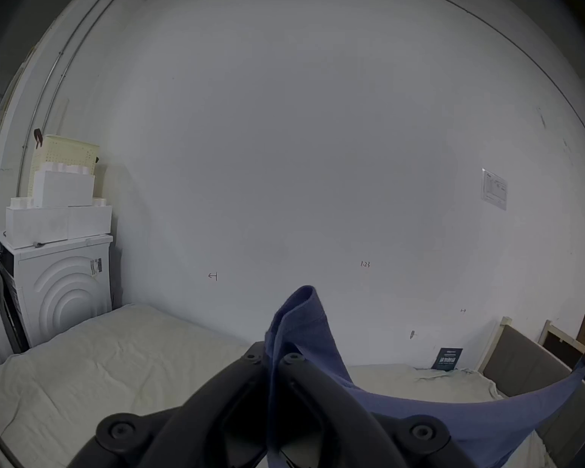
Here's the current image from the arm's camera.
Taking depth into account, what's the distance between the spot at (404, 202) and the spot at (232, 255) (cm)? Answer in JSON. Answer: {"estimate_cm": 77.7}
Tell me the distance from the viewpoint to the spot at (139, 247). [cm] Answer in JSON. Answer: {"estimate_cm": 95.3}
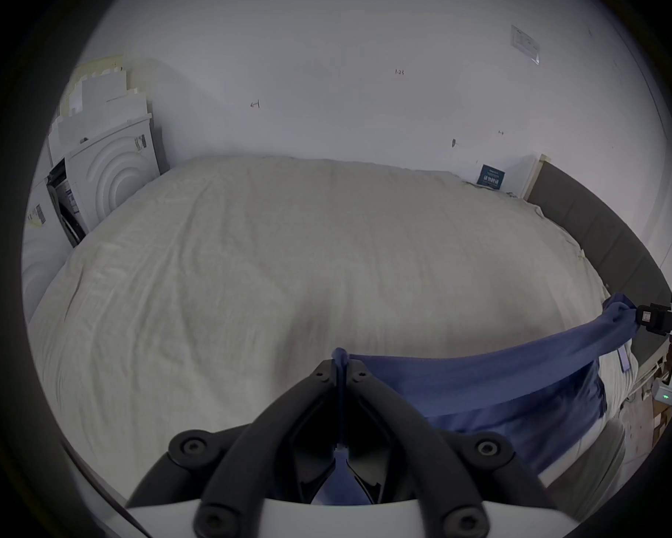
Taking depth into account, what's the distance between the spot at (515, 273) and the spot at (309, 366) (cm)? Answer in JSON. Answer: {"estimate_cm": 50.6}
Tell me the distance from the viewpoint to the spot at (390, 257). [cm] Answer in JSON. Answer: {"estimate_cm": 38.6}
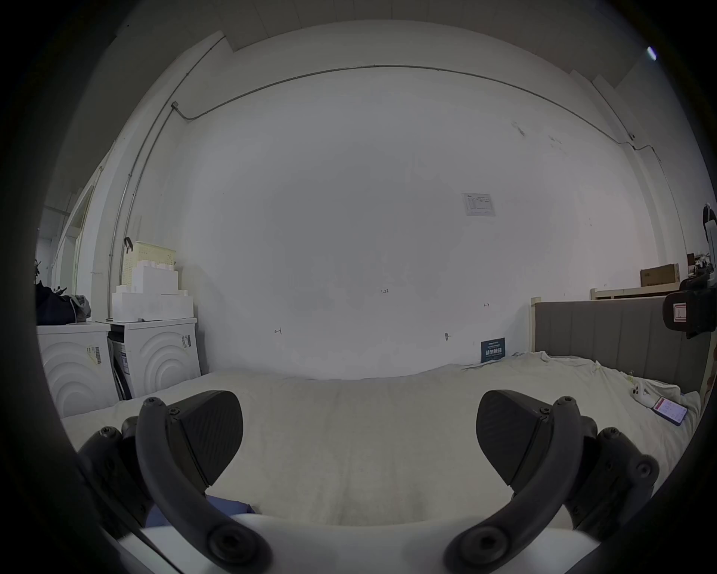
Taking depth into account, what's the distance between the spot at (456, 268) and the spot at (539, 237) (cm)? Answer in JSON. Answer: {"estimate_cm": 75.5}
Tell me the distance from the viewpoint to the spot at (539, 237). [cm] Answer in JSON. Answer: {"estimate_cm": 111.2}
